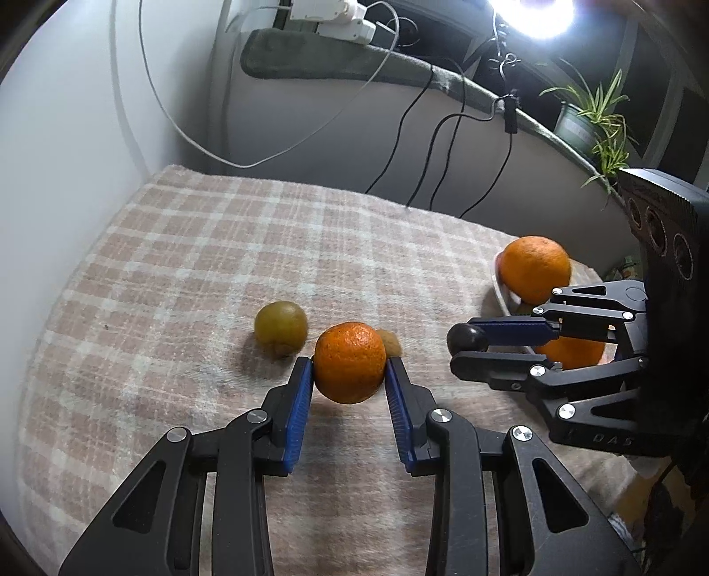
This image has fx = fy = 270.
does the small orange at 349,361 sit closer to the lens than the checked cloth at 199,275 does
Return a boolean. True
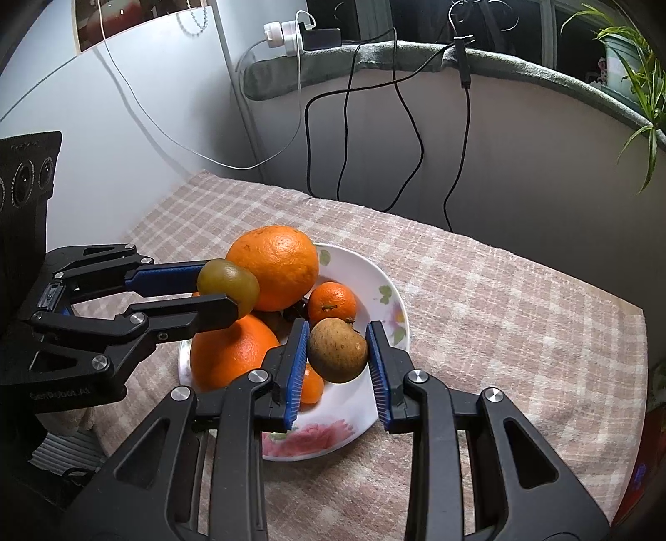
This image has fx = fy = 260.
does pixel 384,397 sit closer to the lens than pixel 206,89 does
Return a boolean. True
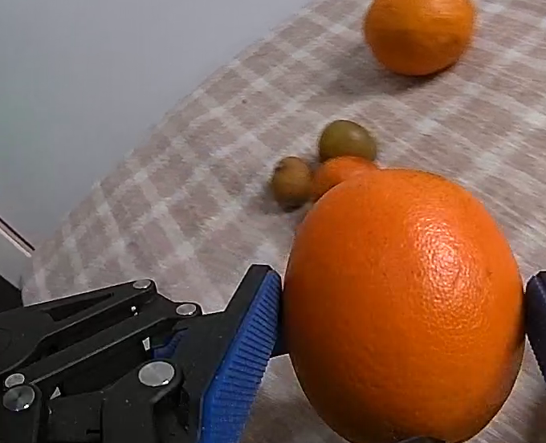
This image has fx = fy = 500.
does pixel 120,225 sit closer to the lens than pixel 158,90 does
Return a boolean. True
